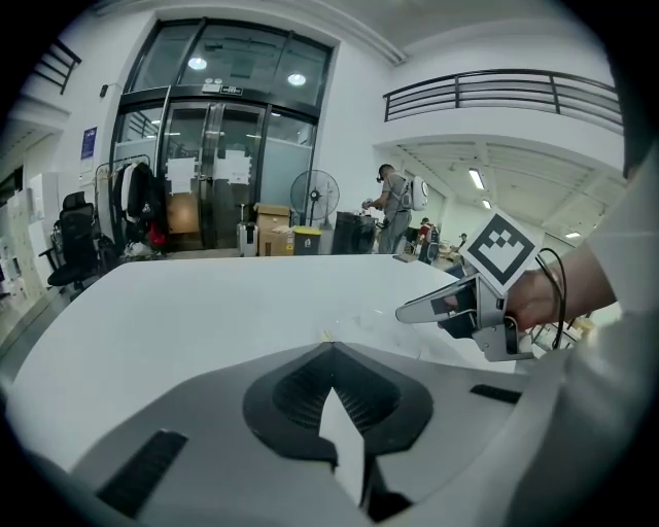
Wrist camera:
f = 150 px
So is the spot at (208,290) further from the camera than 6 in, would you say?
yes

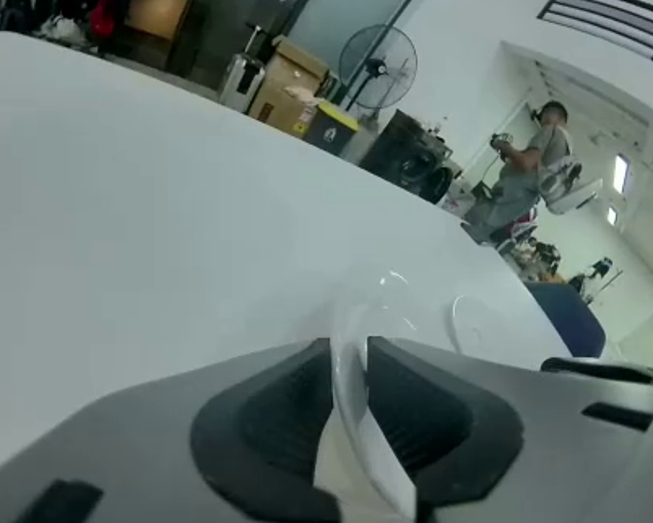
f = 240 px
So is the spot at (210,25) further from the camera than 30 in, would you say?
yes

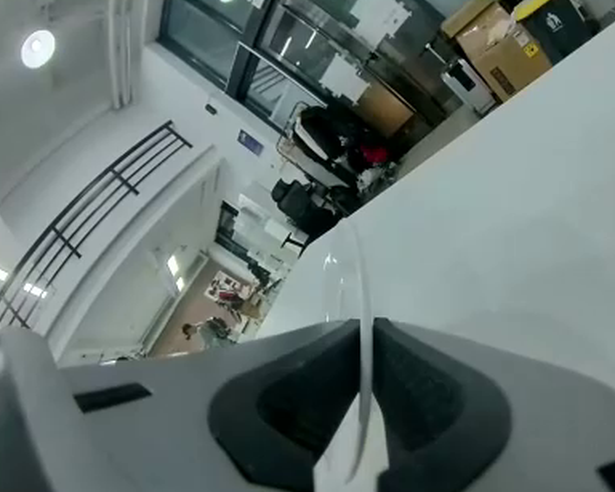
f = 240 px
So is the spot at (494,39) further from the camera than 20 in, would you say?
yes

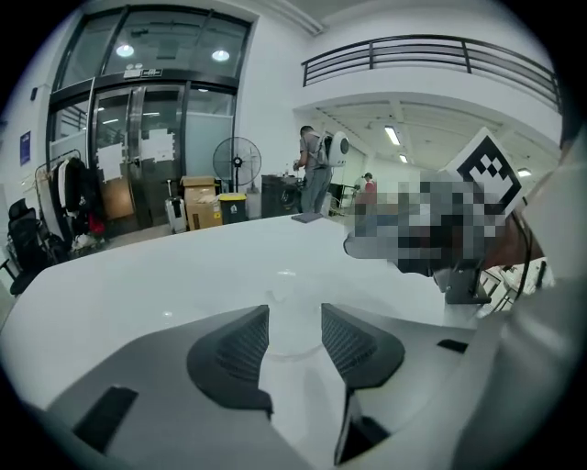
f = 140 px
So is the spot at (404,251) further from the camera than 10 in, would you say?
no

